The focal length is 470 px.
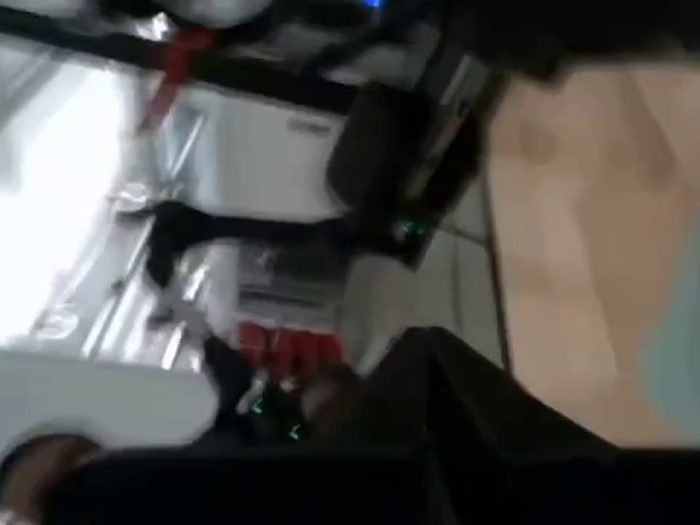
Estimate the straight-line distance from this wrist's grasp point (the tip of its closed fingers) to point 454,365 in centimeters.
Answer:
2.6

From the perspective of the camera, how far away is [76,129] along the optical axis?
341.9 centimetres

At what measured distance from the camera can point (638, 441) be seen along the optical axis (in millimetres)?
202

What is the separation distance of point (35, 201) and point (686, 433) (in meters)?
3.933

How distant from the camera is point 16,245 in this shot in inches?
122.43

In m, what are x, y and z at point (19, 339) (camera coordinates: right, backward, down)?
(-1.958, -2.926, 0.456)

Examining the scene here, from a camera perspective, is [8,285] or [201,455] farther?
[8,285]

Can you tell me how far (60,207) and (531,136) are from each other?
148.31 inches

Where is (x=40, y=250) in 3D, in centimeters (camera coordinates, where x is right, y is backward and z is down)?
(-200.5, -319.0, -8.0)

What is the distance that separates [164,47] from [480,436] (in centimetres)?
53.3

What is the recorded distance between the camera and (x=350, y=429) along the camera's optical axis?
61mm

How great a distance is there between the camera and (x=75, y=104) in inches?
132.68

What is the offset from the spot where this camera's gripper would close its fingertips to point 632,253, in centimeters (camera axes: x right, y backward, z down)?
(11.9, -11.2, -2.4)

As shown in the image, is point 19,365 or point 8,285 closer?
point 19,365

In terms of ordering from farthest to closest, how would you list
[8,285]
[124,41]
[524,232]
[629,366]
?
[8,285]
[124,41]
[524,232]
[629,366]

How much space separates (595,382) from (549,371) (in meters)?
0.043

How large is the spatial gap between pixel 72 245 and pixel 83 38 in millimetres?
3322

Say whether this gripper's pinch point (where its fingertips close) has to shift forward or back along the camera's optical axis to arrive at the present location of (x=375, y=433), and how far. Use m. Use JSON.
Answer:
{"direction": "back", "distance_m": 0.049}

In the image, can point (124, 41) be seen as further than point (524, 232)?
Yes

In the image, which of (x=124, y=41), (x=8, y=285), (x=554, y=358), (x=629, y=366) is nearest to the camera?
(x=629, y=366)

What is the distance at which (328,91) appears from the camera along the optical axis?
52.6cm

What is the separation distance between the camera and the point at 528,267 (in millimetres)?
317

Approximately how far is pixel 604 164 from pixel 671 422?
0.136m

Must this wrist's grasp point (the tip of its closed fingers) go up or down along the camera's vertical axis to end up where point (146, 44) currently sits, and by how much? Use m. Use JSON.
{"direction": "up", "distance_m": 0.240}

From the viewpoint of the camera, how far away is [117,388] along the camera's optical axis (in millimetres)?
2467

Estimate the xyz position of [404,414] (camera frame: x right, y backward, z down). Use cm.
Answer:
(0.8, -6.4, 2.1)

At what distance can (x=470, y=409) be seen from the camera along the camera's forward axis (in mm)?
69
